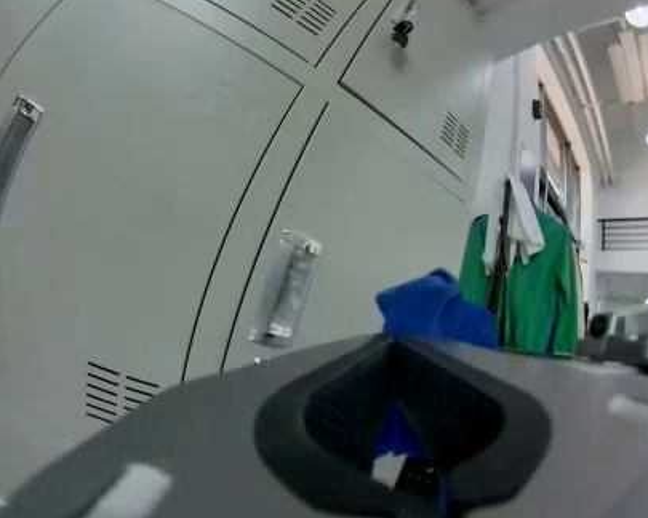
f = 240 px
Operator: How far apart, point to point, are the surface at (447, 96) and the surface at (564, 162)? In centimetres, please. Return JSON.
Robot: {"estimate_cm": 518.1}
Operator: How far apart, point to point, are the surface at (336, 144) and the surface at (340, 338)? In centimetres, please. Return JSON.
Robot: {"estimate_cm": 21.1}
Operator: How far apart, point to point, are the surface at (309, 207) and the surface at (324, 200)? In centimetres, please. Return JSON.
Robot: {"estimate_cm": 1.7}
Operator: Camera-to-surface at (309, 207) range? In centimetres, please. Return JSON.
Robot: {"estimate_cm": 23.9}
